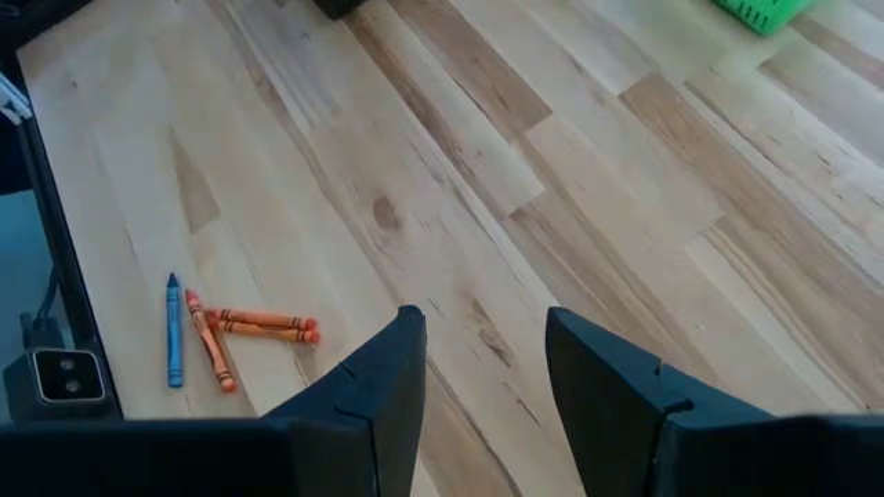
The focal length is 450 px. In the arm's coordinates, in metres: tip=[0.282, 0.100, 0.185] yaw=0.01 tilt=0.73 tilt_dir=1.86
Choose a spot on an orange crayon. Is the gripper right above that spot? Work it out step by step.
Orange crayon: pixel (241, 329)
Going straight down, the gripper lands at: (539, 374)
Gap right in the image ~ -0.218 m
Gap up in the image ~ 0.034 m
Image right, in the arm's axes = (cos(yaw), sin(yaw)) = (cos(0.01), sin(0.01)) = (1.000, 0.010)
Image up, in the arm's axes = (-sin(yaw), cos(yaw)) = (-0.010, 1.000)
Move = gap right * image right + gap up * image up = -0.218 * (1.000, 0.010) + 0.034 * (-0.010, 1.000) = (-0.218, 0.032) m
Target = tip + move = (0.282, 0.100) + (-0.218, 0.032) = (0.064, 0.132) m
Distance to move = sqrt((-0.218)**2 + 0.032**2) = 0.220 m
Lined up (within 0.02 m)? 0.220 >= 0.02, so no
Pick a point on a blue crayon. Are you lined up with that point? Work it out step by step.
Blue crayon: pixel (173, 290)
Going straight down, the gripper lands at: (539, 374)
Gap right in the image ~ -0.284 m
Gap up in the image ~ 0.067 m
Image right, in the arm's axes = (cos(yaw), sin(yaw)) = (cos(0.01), sin(0.01)) = (1.000, 0.010)
Image up, in the arm's axes = (-sin(yaw), cos(yaw)) = (-0.010, 1.000)
Move = gap right * image right + gap up * image up = -0.284 * (1.000, 0.010) + 0.067 * (-0.010, 1.000) = (-0.285, 0.064) m
Target = tip + move = (0.282, 0.100) + (-0.285, 0.064) = (-0.003, 0.164) m
Distance to move = sqrt((-0.285)**2 + 0.064**2) = 0.292 m
Lined up (within 0.02 m)? 0.292 >= 0.02, so no
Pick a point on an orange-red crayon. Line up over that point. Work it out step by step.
Orange-red crayon: pixel (216, 354)
Going straight down, the gripper lands at: (539, 374)
Gap right in the image ~ -0.235 m
Gap up in the image ~ 0.016 m
Image right, in the arm's axes = (cos(yaw), sin(yaw)) = (cos(0.01), sin(0.01)) = (1.000, 0.010)
Image up, in the arm's axes = (-sin(yaw), cos(yaw)) = (-0.010, 1.000)
Move = gap right * image right + gap up * image up = -0.235 * (1.000, 0.010) + 0.016 * (-0.010, 1.000) = (-0.235, 0.014) m
Target = tip + move = (0.282, 0.100) + (-0.235, 0.014) = (0.047, 0.114) m
Distance to move = sqrt((-0.235)**2 + 0.014**2) = 0.235 m
Already lined up (within 0.02 m)? 0.235 >= 0.02, so no
